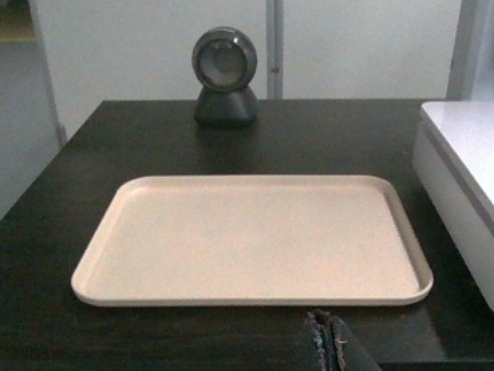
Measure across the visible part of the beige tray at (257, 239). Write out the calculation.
True size ≈ 30.8 cm
Opposite edges: (91, 241), (416, 239)
Size in pixels = sqrt((416 - 91)^2 + (241 - 239)^2) = 325 px
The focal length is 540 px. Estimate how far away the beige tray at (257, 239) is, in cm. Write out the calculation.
Distance from the camera = focal length * true size / size in pixels = 540 * 30.8 / 325 = 51.2 cm
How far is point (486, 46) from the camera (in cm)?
65.0
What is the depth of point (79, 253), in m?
0.514
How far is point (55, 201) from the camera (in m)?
0.603
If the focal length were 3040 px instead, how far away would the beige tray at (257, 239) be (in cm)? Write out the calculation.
Distance from the camera = focal length * true size / size in pixels = 3040 * 30.8 / 325 = 288.1 cm
